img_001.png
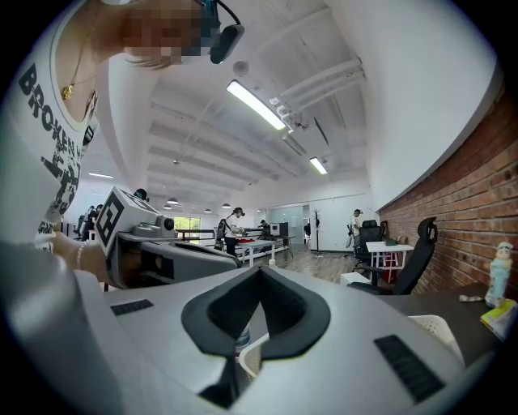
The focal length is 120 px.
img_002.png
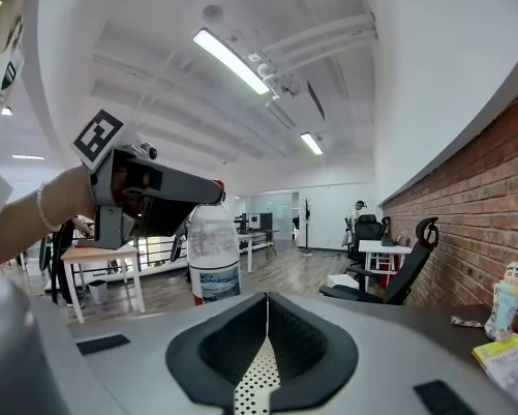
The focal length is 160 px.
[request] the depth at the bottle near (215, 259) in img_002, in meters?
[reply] 0.17 m
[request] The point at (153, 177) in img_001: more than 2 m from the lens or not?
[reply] Yes
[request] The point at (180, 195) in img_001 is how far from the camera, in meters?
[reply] 5.55 m
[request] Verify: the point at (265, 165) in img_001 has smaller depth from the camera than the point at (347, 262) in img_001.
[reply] No
